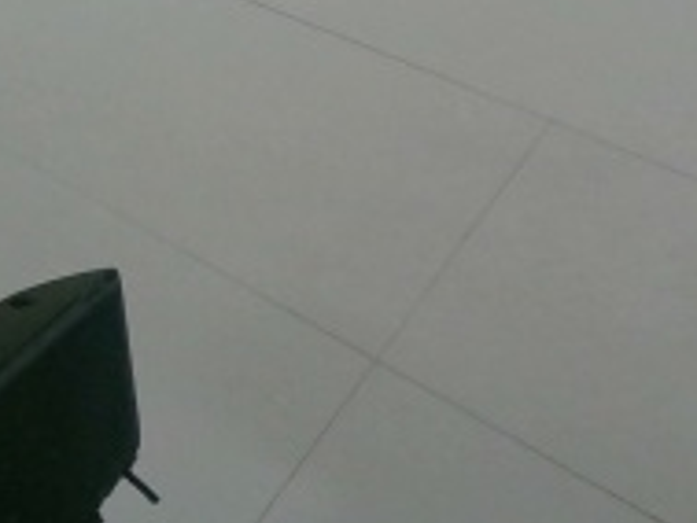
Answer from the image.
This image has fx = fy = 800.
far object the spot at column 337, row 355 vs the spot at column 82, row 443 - the spot at column 337, row 355
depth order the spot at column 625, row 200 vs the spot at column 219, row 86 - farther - the spot at column 219, row 86
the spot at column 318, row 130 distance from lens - 25.2cm
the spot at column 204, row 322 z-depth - 22.3cm
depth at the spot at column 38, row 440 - 7.6cm
